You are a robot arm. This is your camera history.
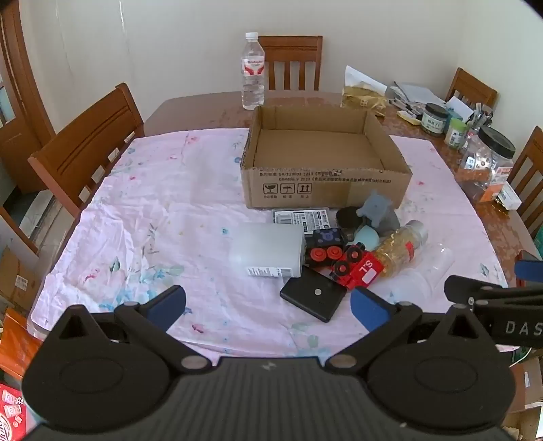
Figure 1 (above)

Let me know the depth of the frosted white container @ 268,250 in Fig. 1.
about 28.4 cm
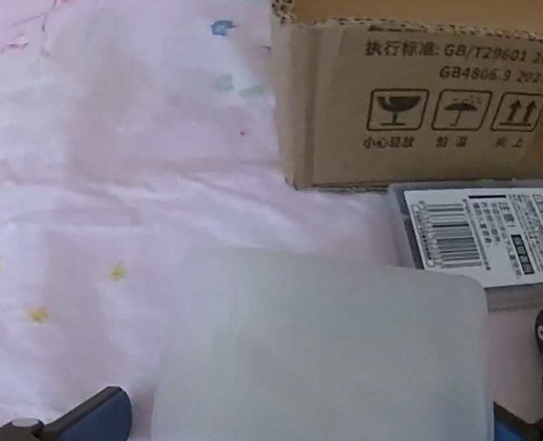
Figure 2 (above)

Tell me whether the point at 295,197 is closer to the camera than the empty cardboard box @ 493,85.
no
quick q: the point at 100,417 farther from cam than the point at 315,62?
no
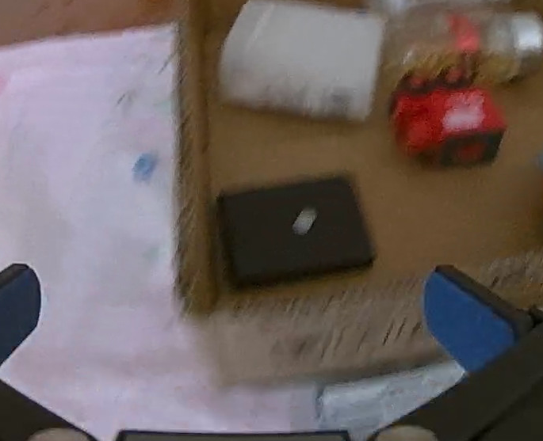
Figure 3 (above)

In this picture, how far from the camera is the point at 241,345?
about 20.8 cm
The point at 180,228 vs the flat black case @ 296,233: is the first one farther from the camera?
no
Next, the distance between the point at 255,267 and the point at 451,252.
about 9.4 cm
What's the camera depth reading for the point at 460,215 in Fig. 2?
about 17.5 cm
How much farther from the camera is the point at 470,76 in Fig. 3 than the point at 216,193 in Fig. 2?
11.5 cm
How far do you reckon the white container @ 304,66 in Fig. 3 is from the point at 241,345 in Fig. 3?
about 15.9 cm
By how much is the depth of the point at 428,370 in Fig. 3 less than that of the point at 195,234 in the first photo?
11.4 cm
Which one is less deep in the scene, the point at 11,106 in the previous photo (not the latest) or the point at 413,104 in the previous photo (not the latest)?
the point at 413,104 in the previous photo (not the latest)
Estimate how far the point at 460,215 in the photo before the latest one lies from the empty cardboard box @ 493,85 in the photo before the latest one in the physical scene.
about 5.1 cm
